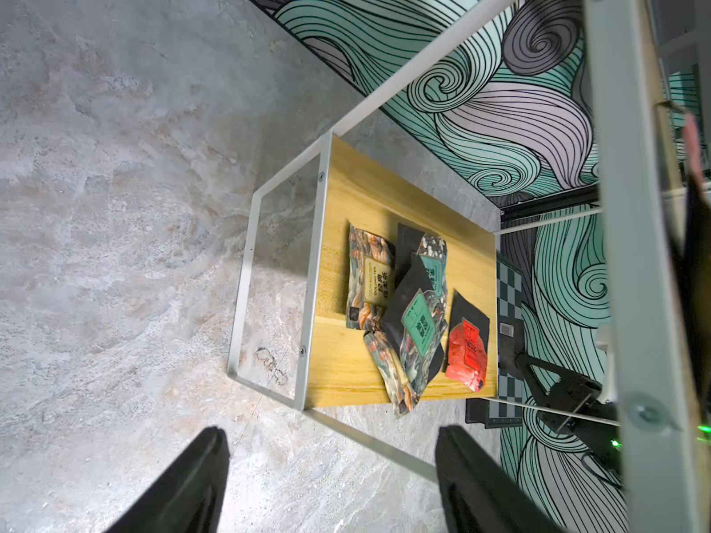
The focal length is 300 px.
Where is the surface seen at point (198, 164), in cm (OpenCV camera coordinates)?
(-17.5, -10.7, 32.1)

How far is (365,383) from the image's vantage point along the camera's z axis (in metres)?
0.24

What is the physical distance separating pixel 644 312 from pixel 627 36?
82mm

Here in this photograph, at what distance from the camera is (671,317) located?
0.08m

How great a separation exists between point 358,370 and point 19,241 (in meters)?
0.29

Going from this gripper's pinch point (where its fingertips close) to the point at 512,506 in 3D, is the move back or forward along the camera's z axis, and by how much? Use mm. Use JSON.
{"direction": "back", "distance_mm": 31}

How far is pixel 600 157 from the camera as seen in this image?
0.10 m

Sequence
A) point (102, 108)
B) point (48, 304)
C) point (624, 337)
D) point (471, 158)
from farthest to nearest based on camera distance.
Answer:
point (471, 158) > point (102, 108) > point (48, 304) > point (624, 337)

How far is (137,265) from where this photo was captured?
0.27 m

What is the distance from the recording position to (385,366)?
248mm

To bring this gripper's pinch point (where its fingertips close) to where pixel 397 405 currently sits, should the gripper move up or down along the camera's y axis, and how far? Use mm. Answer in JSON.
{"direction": "down", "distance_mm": 56}

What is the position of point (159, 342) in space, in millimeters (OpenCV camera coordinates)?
(-194, 70, 278)

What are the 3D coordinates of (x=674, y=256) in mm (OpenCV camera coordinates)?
(90, -3, 92)

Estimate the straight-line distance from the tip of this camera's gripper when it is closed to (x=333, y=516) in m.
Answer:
0.39

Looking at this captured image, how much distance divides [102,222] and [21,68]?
130mm

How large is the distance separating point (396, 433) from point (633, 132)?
48.7 centimetres

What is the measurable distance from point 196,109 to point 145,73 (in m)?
0.05

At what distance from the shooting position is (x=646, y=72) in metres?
0.10

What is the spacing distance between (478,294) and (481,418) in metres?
0.38

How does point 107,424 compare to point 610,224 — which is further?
point 107,424

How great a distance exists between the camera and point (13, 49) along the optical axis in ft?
0.75

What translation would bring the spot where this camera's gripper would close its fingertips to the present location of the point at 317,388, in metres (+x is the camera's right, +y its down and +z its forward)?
(-0.020, 0.028, 0.114)

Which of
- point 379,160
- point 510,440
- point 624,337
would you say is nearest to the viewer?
point 624,337

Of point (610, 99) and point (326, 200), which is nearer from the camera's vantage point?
point (610, 99)

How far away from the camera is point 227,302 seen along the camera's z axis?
0.33 m

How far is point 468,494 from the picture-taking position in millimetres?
77

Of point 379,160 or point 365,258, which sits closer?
point 365,258
